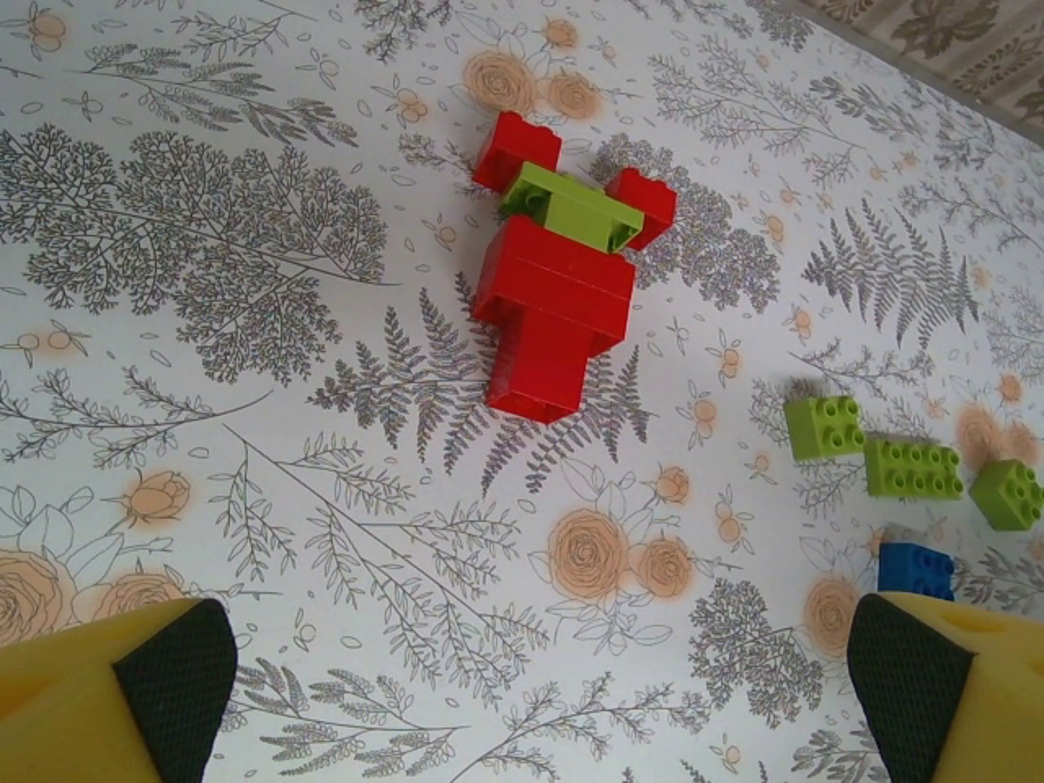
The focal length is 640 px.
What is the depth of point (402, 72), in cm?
30.7
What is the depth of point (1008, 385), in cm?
42.9
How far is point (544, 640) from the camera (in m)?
0.271
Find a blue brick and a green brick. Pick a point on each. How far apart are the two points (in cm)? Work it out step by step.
Blue brick: pixel (919, 570), depth: about 33.5 cm
Green brick: pixel (824, 431), depth: about 33.3 cm
Difference in the image plane: about 9.0 cm
Depth difference = 33.5 - 33.3 = 0.2 cm
Total distance = sqrt(difference in the image plane^2 + depth difference^2) = sqrt(9.0^2 + 0.2^2) = 9.0 cm
